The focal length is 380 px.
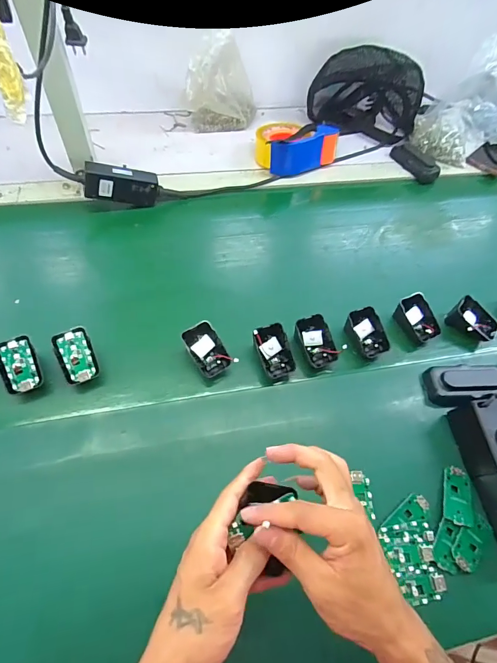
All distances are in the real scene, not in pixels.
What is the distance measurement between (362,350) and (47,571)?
46.1 cm

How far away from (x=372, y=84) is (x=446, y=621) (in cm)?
97.6

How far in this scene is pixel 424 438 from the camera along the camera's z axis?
1.580ft

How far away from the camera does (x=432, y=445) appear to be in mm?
476

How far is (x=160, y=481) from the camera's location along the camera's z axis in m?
0.50

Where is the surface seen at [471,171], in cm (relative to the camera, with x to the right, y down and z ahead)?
(48.0, -34.4, 81.1)

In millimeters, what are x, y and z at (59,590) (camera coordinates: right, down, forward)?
(-207, 283, 412)

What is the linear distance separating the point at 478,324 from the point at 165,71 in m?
0.79

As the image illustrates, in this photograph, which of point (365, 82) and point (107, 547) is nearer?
point (107, 547)

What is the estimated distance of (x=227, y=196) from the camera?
72.0 cm

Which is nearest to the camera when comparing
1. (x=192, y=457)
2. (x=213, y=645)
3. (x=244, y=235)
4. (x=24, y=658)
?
(x=213, y=645)

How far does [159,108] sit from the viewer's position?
2.777 ft

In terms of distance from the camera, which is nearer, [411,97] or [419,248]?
[419,248]

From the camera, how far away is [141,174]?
24.81 inches

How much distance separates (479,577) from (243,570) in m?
0.30

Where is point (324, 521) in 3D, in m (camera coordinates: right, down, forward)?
(0.055, 0.138, 0.273)

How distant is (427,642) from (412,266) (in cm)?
53.4

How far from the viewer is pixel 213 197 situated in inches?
28.19

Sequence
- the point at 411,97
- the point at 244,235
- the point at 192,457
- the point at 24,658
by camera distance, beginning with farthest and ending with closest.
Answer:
the point at 411,97 → the point at 244,235 → the point at 192,457 → the point at 24,658

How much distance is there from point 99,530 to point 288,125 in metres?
0.77

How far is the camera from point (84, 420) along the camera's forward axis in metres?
0.45

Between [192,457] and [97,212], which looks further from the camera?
[97,212]

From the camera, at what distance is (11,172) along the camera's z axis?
712 mm
